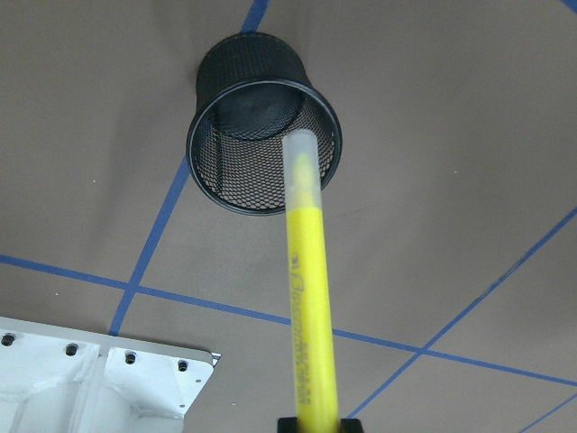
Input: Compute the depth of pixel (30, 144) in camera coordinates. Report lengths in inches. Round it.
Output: 12
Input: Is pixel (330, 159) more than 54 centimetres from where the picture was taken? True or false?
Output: false
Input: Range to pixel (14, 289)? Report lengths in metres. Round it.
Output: 0.40
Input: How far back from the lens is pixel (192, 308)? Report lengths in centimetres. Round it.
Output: 45
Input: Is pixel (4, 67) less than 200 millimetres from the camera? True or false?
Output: false
